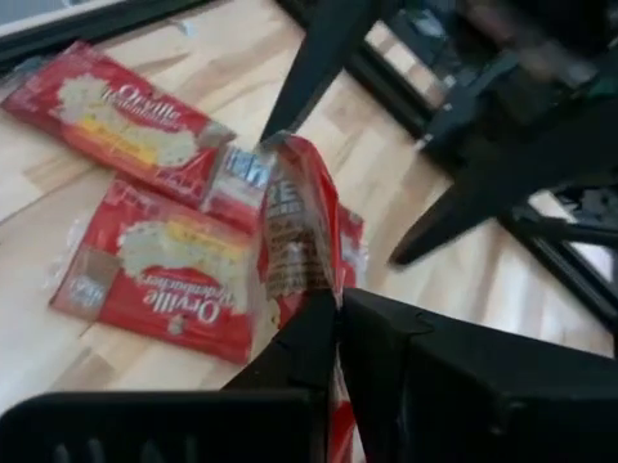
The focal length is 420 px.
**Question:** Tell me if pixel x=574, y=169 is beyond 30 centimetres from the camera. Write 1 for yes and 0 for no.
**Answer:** 0

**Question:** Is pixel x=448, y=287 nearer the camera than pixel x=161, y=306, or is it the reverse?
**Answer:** pixel x=161, y=306

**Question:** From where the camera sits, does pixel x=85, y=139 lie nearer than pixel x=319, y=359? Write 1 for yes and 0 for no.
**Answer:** 0

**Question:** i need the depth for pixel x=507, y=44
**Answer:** approx. 15.1 centimetres

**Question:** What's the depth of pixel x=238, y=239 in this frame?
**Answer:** approx. 34.9 centimetres

